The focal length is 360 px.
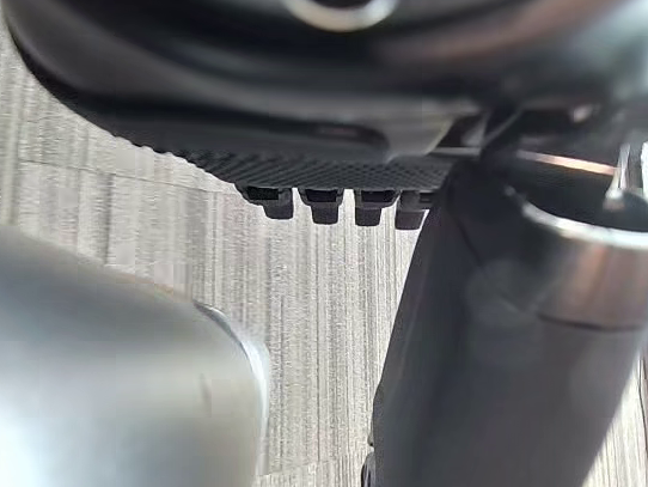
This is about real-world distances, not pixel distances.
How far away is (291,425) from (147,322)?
0.616m

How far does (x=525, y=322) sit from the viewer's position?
0.147 feet

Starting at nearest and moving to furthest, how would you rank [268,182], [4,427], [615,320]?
[615,320], [4,427], [268,182]

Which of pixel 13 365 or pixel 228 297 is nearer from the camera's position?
pixel 13 365

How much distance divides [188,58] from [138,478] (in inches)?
3.45

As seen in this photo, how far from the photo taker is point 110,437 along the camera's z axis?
8.0 cm

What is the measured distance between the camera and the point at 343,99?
2.09 inches

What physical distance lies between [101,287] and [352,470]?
71.6 cm

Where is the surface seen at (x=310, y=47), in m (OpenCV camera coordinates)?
(-0.002, -0.026, 0.050)

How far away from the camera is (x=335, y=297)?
71.1 cm

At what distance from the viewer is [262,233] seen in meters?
0.668

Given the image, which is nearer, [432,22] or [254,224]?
[432,22]

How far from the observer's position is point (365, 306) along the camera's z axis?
0.737 metres

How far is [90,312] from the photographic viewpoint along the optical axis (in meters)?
0.099

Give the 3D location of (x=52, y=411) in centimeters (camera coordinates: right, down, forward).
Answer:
(-5.4, 3.3, 7.4)

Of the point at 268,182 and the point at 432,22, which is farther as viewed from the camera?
the point at 268,182

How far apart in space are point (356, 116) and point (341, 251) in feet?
2.217

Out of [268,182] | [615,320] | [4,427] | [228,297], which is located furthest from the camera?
[228,297]

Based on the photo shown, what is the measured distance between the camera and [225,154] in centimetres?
7.2

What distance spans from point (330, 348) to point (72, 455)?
64.8 centimetres

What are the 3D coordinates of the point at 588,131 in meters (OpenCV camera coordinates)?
(0.038, -0.016, 0.049)

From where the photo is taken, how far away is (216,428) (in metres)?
0.120

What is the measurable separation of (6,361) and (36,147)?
606mm
